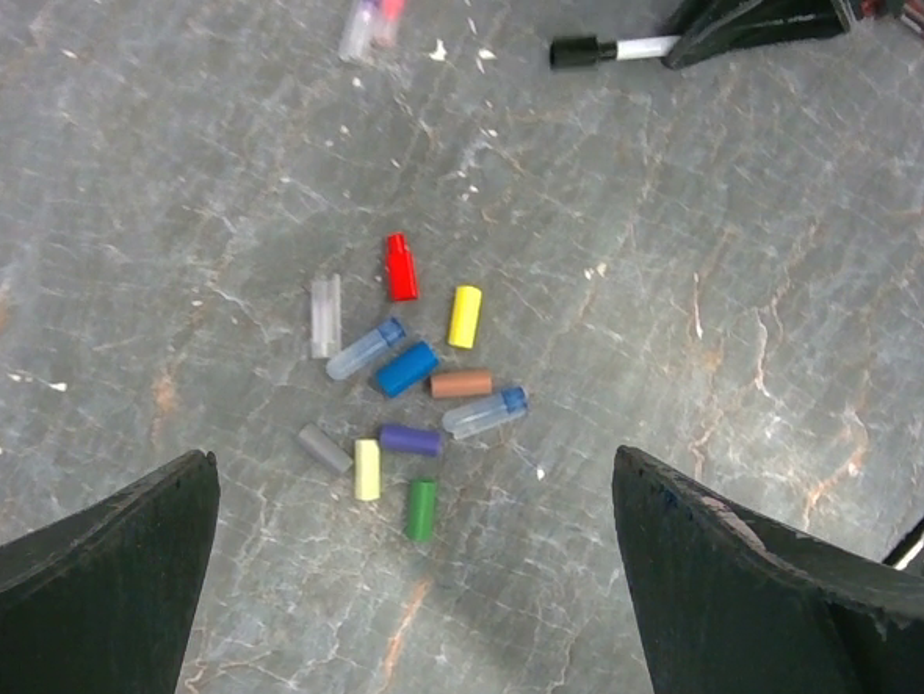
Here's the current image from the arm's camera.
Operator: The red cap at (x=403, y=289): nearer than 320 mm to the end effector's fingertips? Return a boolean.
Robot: True
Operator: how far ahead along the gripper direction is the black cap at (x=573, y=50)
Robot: ~27.4 cm
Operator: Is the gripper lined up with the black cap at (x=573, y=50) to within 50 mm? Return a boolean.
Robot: False
